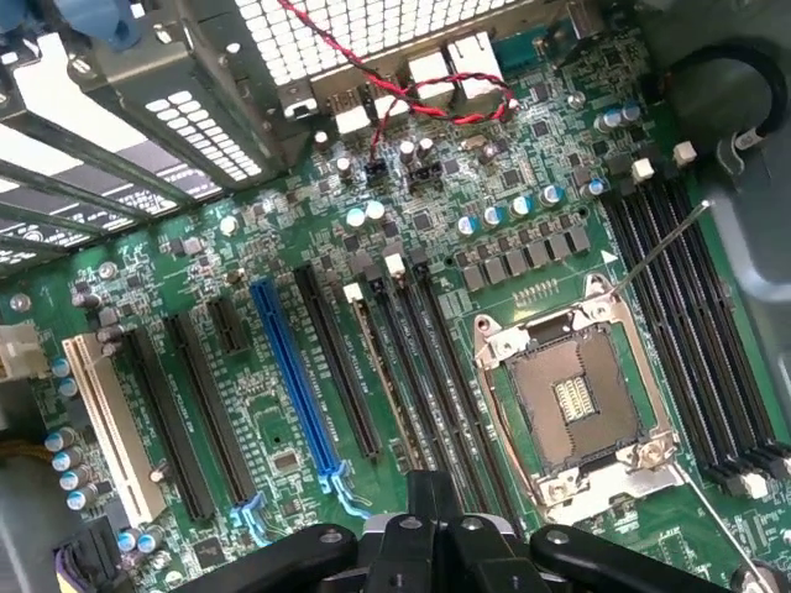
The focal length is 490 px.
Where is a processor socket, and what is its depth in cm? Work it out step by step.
Position in the image: (581, 408)
Edges: (544, 315), (612, 505)
Apparent size = √((612 - 544)² + (505 - 315)²) = 202 px
Physical size ≈ 9.3 cm
Depth = focal length × physical size / apparent size = 490 × 9.3 / 202 = 22.6 cm
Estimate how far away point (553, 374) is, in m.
0.225
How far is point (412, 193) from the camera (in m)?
0.225
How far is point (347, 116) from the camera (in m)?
0.209
